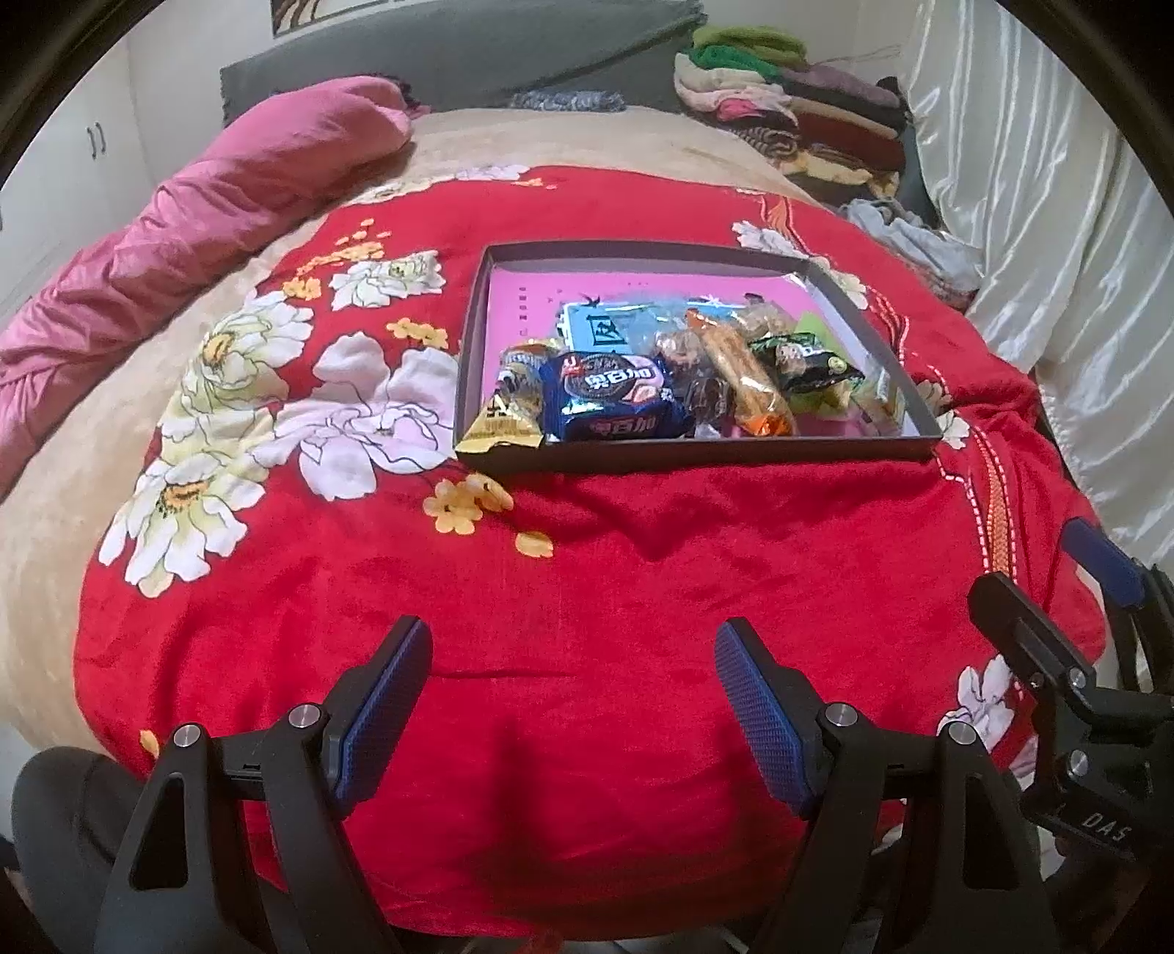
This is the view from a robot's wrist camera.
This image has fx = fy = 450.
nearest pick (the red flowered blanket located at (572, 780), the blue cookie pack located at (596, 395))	red flowered blanket
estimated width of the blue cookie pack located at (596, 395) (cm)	6.1
